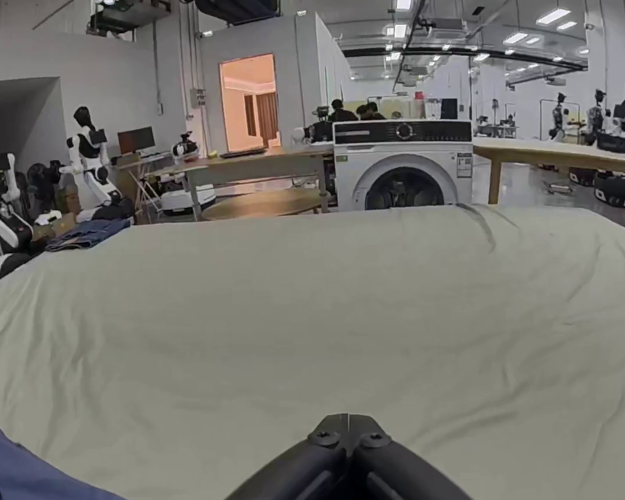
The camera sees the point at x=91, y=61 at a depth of 161.6 inches.
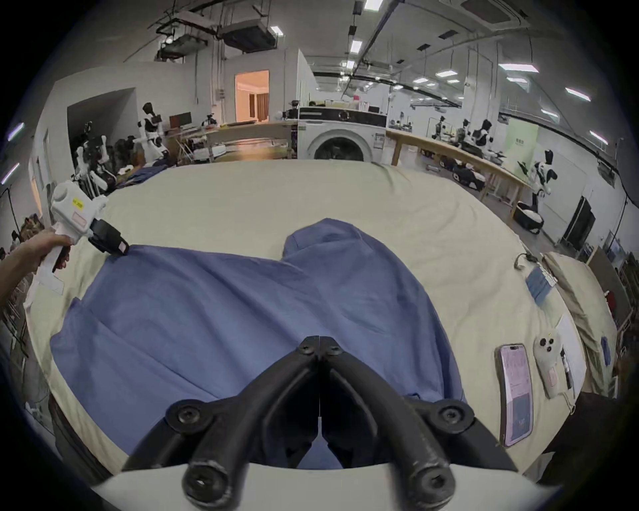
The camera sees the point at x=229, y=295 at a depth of 8.7 inches.
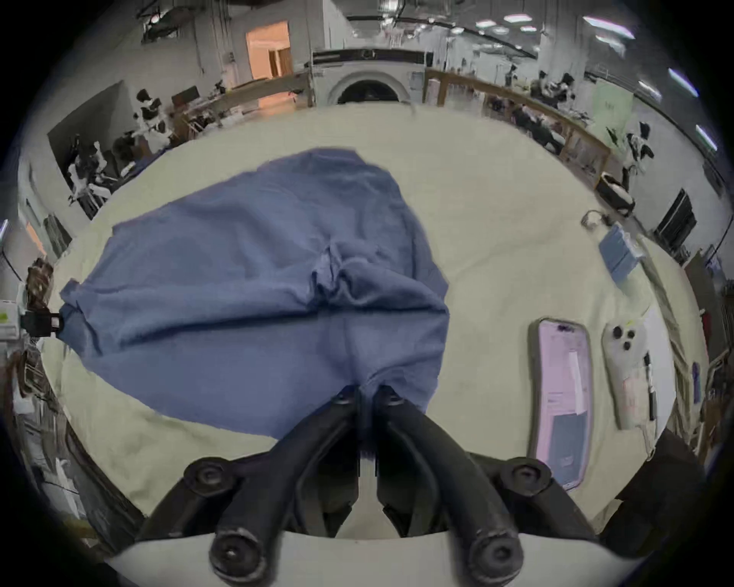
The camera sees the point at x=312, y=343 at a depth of 7.3 inches.
